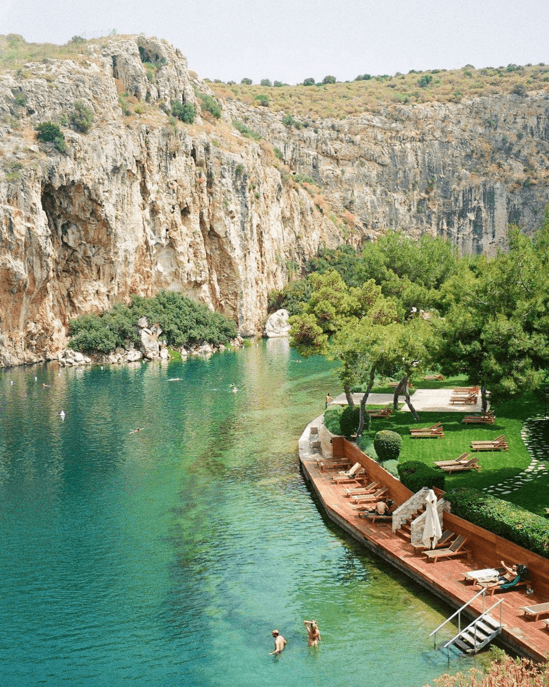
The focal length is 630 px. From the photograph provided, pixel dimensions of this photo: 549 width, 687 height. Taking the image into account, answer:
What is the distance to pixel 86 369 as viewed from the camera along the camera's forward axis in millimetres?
63531

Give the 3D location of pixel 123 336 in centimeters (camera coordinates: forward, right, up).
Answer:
(7225, -1727, 85)

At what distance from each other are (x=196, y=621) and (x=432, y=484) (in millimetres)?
8497

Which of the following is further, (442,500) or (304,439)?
(304,439)

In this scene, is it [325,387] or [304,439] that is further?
[325,387]

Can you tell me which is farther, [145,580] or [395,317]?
[395,317]

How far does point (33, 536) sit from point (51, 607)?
5.43 metres

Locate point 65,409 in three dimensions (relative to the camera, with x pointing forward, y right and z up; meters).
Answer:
(42.78, -14.16, -4.47)

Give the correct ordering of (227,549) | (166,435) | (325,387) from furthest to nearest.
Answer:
(325,387)
(166,435)
(227,549)

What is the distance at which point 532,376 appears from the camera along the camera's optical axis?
19016 millimetres

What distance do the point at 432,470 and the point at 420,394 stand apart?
1896 cm

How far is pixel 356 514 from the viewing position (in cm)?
2189

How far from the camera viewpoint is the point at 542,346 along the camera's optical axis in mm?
19203

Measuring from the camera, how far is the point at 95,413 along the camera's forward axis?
41812 mm

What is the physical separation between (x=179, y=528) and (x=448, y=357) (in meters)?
11.1

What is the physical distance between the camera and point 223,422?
38531mm

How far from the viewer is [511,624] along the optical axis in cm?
1405

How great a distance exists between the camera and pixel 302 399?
44594mm

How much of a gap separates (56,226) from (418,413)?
165 ft

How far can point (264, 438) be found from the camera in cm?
3428

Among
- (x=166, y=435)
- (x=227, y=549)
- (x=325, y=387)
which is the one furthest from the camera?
(x=325, y=387)

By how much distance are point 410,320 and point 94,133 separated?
4952 cm

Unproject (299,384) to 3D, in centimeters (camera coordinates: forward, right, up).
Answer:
(5084, 201, -333)
